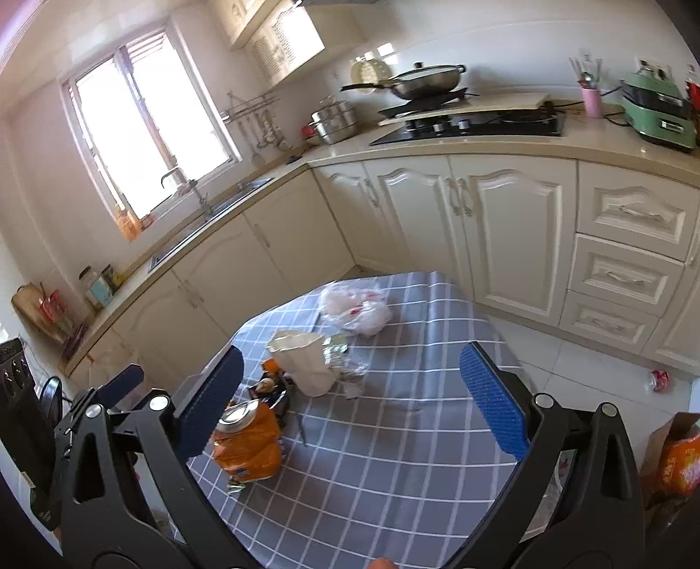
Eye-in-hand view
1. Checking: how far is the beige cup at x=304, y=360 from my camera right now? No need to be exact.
31 centimeters
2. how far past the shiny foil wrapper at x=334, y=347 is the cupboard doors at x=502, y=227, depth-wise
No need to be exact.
39 centimeters
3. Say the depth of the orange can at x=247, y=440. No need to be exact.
25 centimeters
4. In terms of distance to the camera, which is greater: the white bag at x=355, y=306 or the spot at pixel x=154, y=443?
the white bag at x=355, y=306
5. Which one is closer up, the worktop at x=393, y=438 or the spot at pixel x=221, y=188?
the worktop at x=393, y=438
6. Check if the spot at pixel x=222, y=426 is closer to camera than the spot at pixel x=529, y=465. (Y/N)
N
